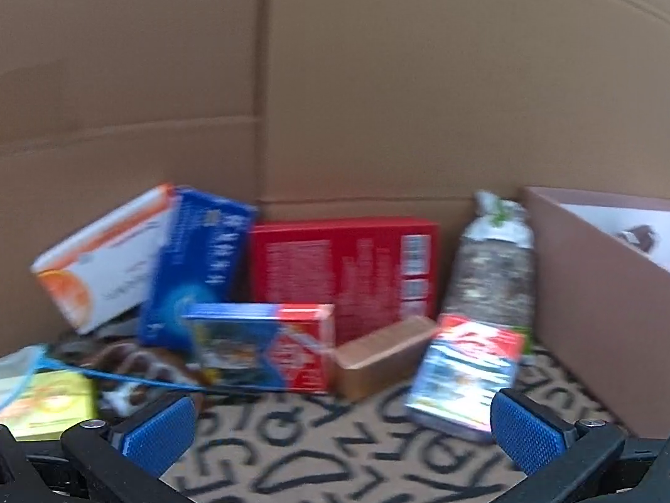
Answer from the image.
how long is the thing, the colourful card pack @ (243, 345)
Reply in plain English.
Answer: My estimate is 0.090 m.
The colourful card pack @ (243, 345) — depth? Reply in plain English.
Answer: Somewhere near 0.292 m.
Work out how far the colourful card pack @ (243, 345) is from the blue carton @ (198, 260). Reply in plain English.
Answer: Roughly 0.064 m.
